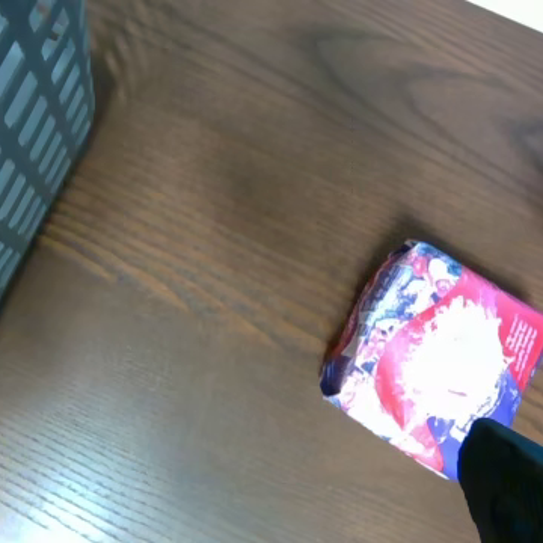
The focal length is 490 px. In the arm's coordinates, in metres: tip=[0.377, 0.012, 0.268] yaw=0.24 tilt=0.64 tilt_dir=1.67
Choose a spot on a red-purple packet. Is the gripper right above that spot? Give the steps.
Red-purple packet: at (436, 355)
Spot straight below the gripper: (183, 382)
Error right in the image ≈ 0.164 m
Error up in the image ≈ 0.022 m
Image right, in the arm's axes = (cos(yaw), sin(yaw)) = (cos(0.24), sin(0.24)) = (0.971, 0.238)
Image up, in the arm's axes = (-sin(yaw), cos(yaw)) = (-0.238, 0.971)
Move = error right · image right + error up · image up = 0.164 · (0.971, 0.238) + 0.022 · (-0.238, 0.971) = (0.154, 0.060) m
Target = tip + move = (0.377, 0.012) + (0.154, 0.060) = (0.531, 0.072) m
Distance to move = √(0.154² + 0.060²) = 0.165 m
Lined up (within 0.02 m)? 0.165 ≥ 0.02, so no
